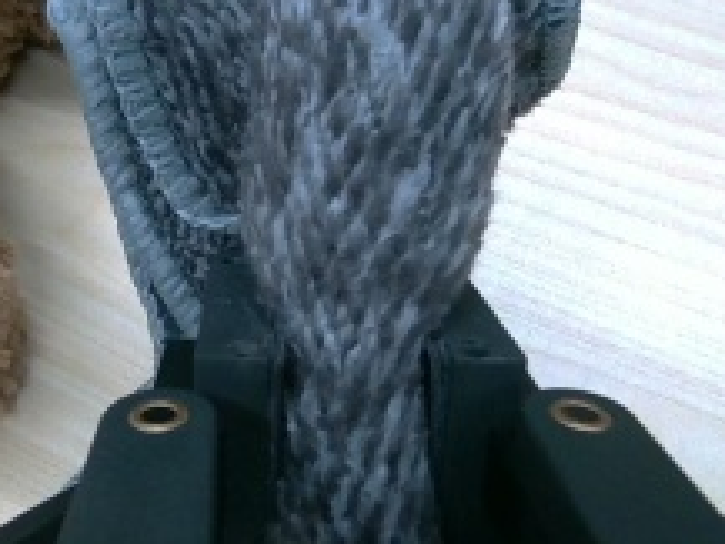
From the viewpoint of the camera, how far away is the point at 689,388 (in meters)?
0.191

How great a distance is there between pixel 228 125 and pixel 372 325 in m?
0.032

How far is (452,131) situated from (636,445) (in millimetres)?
35

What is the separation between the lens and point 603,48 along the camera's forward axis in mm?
229

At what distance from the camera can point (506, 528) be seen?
0.076 m

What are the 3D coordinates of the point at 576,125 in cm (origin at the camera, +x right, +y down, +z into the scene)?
(6.0, -4.2, 21.7)

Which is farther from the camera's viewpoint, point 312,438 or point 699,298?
point 699,298

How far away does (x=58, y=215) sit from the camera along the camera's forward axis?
19.2 centimetres

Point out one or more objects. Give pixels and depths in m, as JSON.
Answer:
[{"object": "grey cloth", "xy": [362, 105], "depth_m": 0.075}]

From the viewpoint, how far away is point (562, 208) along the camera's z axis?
207mm

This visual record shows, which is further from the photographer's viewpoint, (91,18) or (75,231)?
(75,231)

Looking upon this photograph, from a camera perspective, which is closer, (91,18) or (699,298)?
(91,18)

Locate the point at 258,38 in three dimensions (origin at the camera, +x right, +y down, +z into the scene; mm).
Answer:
(-12, -26, 79)

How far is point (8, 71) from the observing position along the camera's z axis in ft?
0.678

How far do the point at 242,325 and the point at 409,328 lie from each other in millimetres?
18

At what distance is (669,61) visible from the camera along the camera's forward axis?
0.750 feet

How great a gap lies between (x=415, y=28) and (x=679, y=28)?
0.191 metres

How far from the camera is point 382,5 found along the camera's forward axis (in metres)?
0.074
